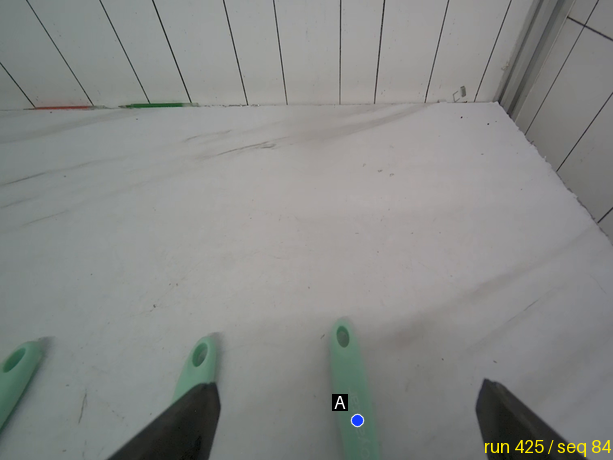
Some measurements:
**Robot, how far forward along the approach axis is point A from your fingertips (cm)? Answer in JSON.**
{"estimate_cm": 2.7}

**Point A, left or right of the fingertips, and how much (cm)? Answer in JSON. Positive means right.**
{"right_cm": 0.5}

